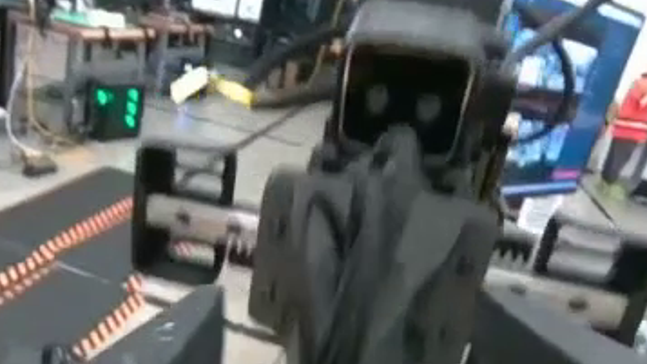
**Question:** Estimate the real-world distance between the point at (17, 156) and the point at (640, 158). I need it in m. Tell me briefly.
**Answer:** The distance from the point at (17, 156) to the point at (640, 158) is 5.33 meters.

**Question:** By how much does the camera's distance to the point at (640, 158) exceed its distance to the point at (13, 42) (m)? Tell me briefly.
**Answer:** The depth of the point at (640, 158) exceeds that of the point at (13, 42) by 1.32 meters.

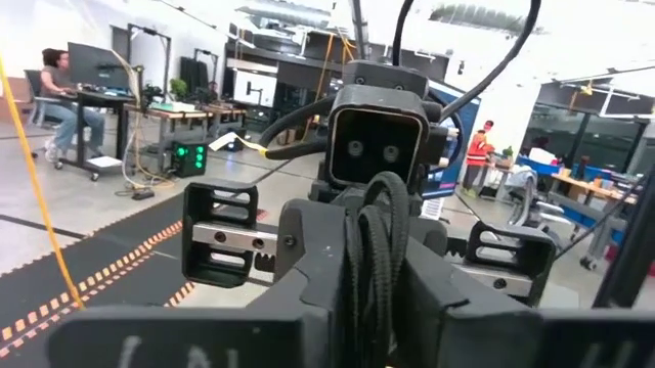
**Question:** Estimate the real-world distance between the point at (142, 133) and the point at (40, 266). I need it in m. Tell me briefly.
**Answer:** The distance from the point at (142, 133) to the point at (40, 266) is 2.79 meters.

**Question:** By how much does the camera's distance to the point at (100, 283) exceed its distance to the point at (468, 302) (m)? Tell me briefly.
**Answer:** The depth of the point at (100, 283) exceeds that of the point at (468, 302) by 2.04 meters.

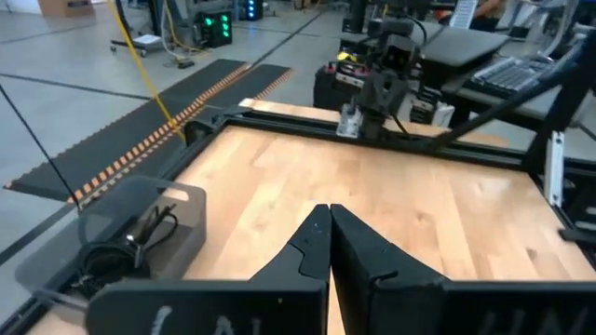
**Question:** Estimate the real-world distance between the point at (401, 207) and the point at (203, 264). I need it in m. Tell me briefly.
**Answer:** The distance from the point at (401, 207) to the point at (203, 264) is 0.36 meters.

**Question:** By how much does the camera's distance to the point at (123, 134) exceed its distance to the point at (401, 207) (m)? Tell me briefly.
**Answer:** The depth of the point at (123, 134) exceeds that of the point at (401, 207) by 1.78 meters.

